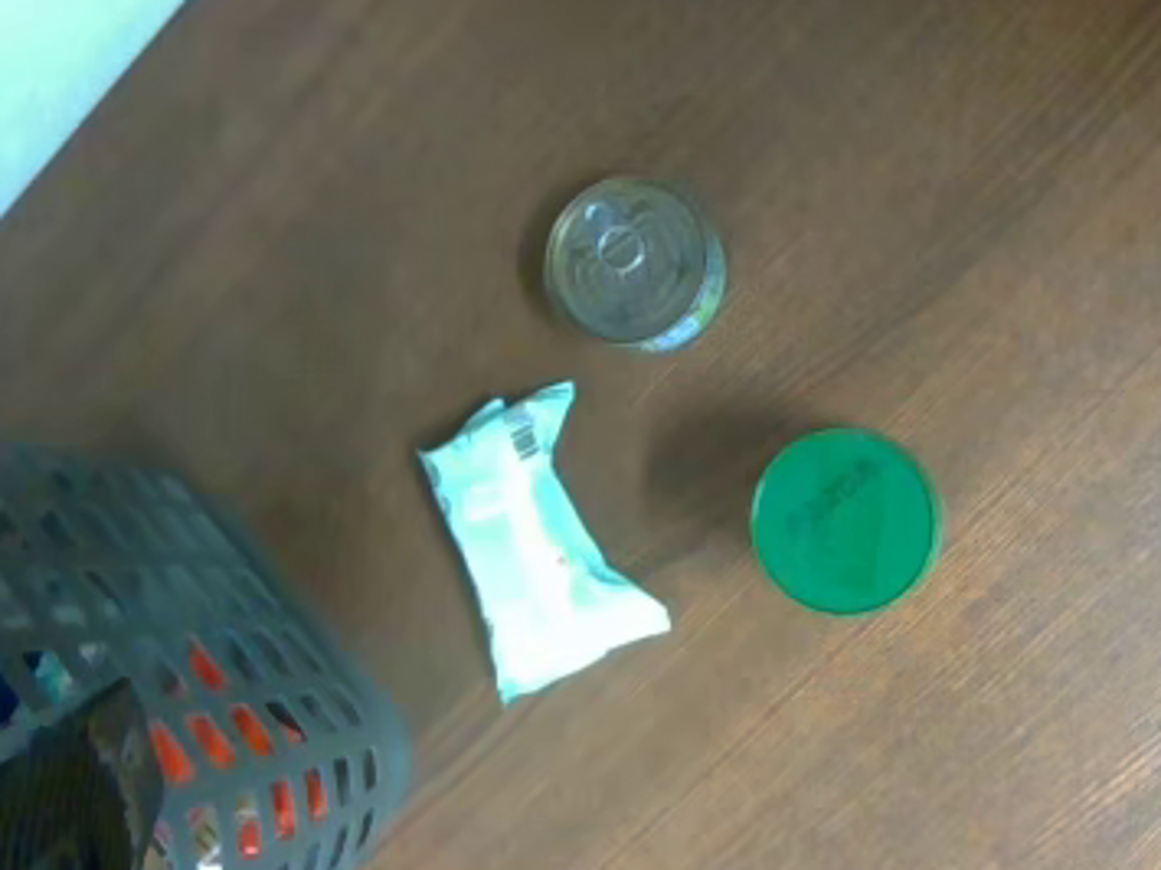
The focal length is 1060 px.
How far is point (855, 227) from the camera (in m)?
0.473
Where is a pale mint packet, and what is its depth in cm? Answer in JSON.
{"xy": [564, 609], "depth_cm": 45.2}
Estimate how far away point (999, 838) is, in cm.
42.3
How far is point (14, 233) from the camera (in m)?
0.600
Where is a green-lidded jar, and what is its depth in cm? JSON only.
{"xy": [848, 515], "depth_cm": 37.5}
